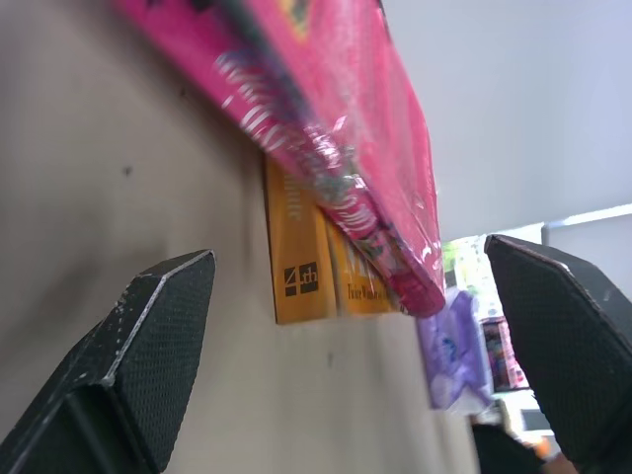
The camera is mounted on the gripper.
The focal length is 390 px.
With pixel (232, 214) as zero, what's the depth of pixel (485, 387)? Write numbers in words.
thirty centimetres
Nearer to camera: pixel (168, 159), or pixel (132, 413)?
pixel (132, 413)
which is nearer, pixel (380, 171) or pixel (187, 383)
pixel (187, 383)
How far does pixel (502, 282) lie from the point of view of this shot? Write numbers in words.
nine centimetres
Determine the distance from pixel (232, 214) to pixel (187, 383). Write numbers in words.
seven centimetres
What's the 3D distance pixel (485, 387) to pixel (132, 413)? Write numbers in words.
forty-six centimetres
